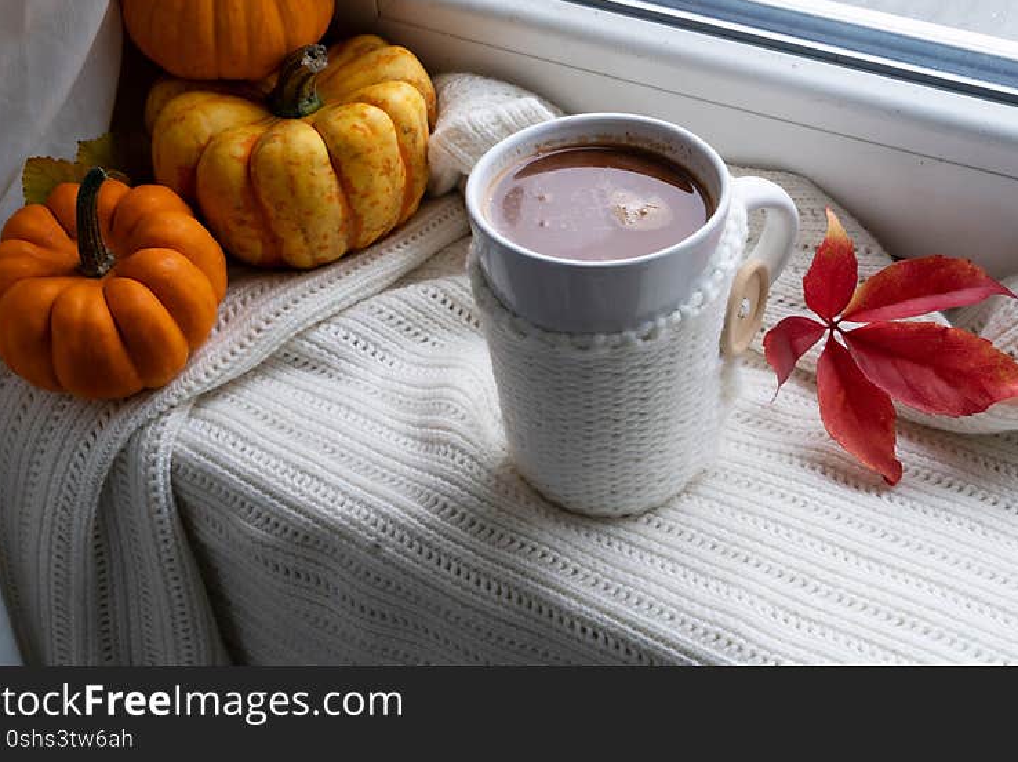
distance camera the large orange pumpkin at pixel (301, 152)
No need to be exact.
0.64 m
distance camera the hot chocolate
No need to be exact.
0.55 m
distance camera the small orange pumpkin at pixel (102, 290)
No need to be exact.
0.62 m
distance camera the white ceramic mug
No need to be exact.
0.51 m
